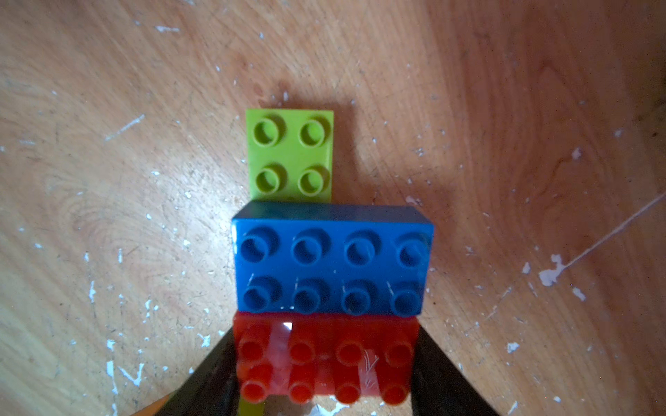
How much reach is still needed along the approach axis to get level with the lime brick @ column 289, row 155, in meters? -> About 0.019 metres.
Determine how far the end effector tips are from the red brick @ column 346, row 336. I need it in meters. -> Close to 0.025 metres.
Work out how far left or right the lime brick @ column 289, row 155 is from the claw. I need it in meters. -> 0.014 metres left or so.
Is moving up or moving down in the wrist cam view what aims the gripper at the lime brick @ column 289, row 155? -> Shift up, then it points at the lime brick @ column 289, row 155.
